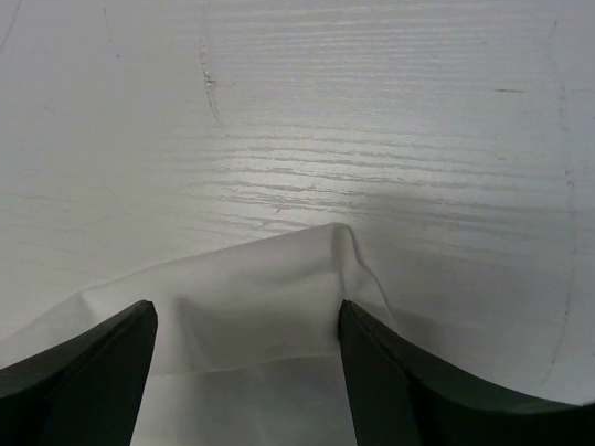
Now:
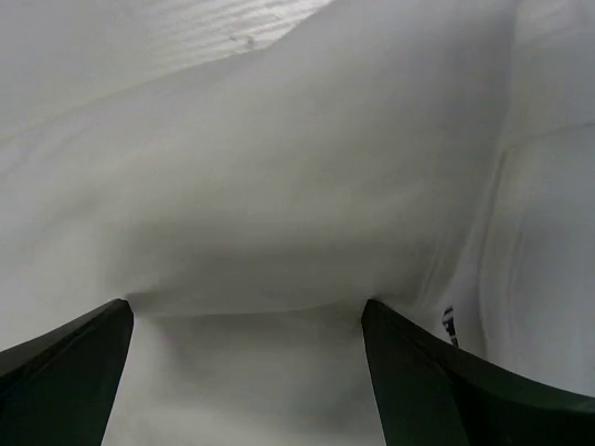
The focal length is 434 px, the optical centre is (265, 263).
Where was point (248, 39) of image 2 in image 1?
out of view
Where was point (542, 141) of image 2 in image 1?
out of view
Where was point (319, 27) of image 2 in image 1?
out of view
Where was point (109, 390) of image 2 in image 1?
on the gripper
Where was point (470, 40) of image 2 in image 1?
out of view
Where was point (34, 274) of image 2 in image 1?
out of view
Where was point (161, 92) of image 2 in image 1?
out of view
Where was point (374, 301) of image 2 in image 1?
on the gripper
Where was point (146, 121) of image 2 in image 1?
out of view
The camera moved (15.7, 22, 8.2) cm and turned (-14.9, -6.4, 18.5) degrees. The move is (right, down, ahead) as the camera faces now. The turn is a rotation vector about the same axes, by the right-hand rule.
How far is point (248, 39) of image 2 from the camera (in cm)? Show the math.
In image 1: out of view, so can't triangulate
Depth by eye ≈ 12.5 cm
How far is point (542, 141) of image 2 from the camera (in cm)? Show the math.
In image 1: out of view, so can't triangulate
Depth by eye ≈ 11.7 cm
